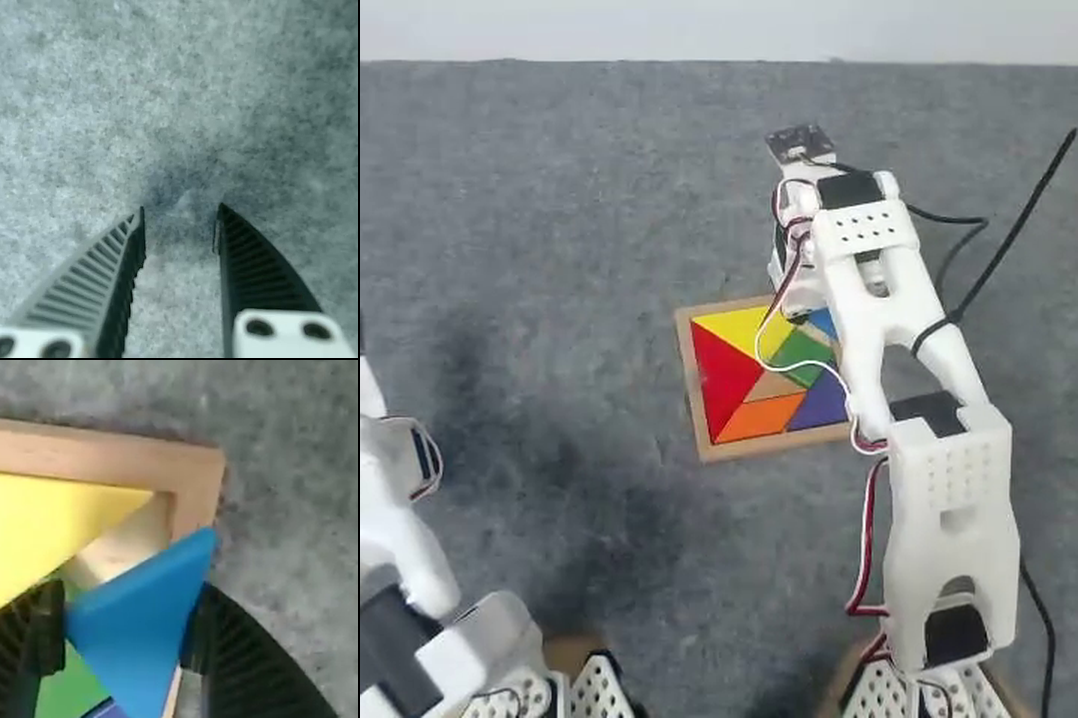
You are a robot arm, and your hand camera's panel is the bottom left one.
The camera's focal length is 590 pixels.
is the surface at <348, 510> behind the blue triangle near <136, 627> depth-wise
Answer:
yes
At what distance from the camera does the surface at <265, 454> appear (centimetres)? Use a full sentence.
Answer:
The camera is separated from the surface at <265, 454> by 13.5 cm.
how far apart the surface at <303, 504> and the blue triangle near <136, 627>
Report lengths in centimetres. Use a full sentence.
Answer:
Taking depth into account, the surface at <303, 504> and the blue triangle near <136, 627> are 5.1 cm apart.
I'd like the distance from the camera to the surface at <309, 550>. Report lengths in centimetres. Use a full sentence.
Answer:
Seen from the camera, the surface at <309, 550> lies at a depth of 14.5 cm.
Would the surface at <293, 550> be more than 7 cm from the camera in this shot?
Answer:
yes
